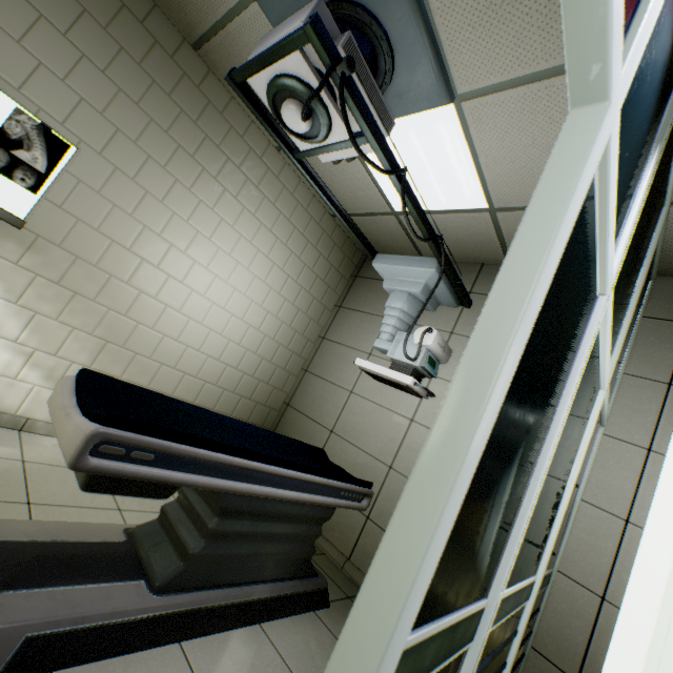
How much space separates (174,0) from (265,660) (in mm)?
4198

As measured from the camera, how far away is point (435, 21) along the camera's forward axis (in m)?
1.80

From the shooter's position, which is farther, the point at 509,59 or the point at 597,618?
the point at 597,618

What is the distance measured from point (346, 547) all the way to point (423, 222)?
2.88m

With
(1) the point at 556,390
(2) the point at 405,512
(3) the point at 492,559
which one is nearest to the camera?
(2) the point at 405,512

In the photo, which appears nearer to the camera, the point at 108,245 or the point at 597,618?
the point at 597,618

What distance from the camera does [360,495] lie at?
251cm

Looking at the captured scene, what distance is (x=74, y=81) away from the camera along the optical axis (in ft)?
7.71

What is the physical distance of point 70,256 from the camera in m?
2.55

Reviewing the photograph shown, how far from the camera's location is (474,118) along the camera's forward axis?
219cm

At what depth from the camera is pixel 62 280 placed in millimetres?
2543

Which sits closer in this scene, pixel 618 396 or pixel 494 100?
pixel 494 100

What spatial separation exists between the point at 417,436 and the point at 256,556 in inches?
69.3

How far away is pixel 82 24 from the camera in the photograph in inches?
91.2

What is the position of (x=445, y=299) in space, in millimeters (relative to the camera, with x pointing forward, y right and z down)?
(3064, 991, -340)

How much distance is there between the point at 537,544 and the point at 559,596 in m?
1.16

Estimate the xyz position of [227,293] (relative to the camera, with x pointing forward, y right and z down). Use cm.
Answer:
(349, -113, -44)

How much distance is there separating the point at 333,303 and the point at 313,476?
289 centimetres

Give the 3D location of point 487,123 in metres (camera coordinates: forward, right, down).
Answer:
(2.18, 0.98, -1.38)

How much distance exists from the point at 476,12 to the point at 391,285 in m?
1.83

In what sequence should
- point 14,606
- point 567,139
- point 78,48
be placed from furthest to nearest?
point 78,48, point 14,606, point 567,139

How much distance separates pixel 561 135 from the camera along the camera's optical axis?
667mm

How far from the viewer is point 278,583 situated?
207 centimetres
